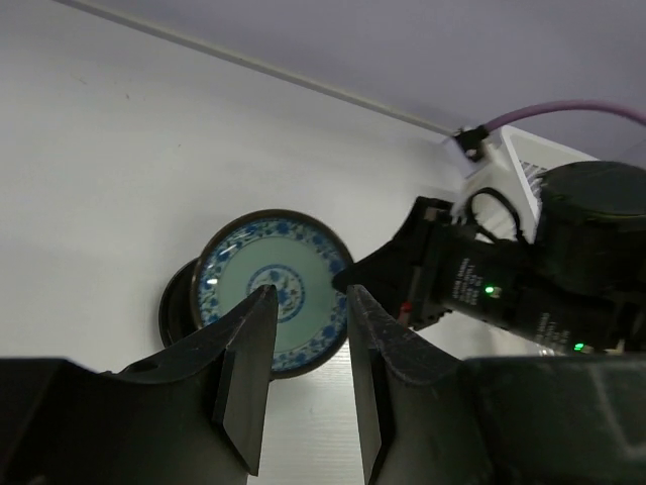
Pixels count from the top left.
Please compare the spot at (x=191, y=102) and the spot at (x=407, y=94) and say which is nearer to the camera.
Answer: Depth-wise, of the spot at (x=191, y=102) and the spot at (x=407, y=94), the nearer is the spot at (x=191, y=102).
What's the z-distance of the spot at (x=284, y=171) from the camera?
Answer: Measured from the camera, the spot at (x=284, y=171) is 0.548m away.
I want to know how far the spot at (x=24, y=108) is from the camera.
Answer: The spot at (x=24, y=108) sits 0.435m from the camera.
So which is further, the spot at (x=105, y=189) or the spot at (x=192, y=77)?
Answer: Of the pair the spot at (x=105, y=189) and the spot at (x=192, y=77), the one farther out is the spot at (x=192, y=77).
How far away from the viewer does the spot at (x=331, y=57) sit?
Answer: The estimated depth of the spot at (x=331, y=57) from the camera is 0.663m.
